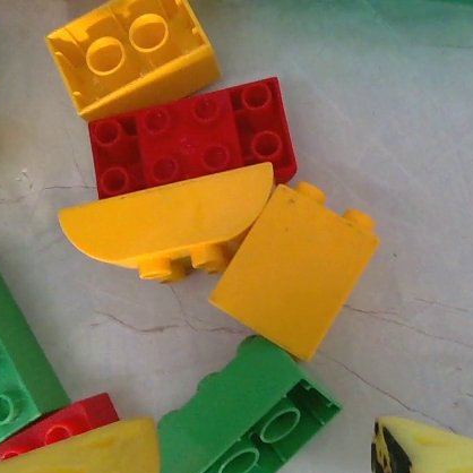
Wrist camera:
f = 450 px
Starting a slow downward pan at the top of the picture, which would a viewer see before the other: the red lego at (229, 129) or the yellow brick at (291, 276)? The red lego
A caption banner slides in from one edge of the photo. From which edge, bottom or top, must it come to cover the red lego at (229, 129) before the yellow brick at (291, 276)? Top
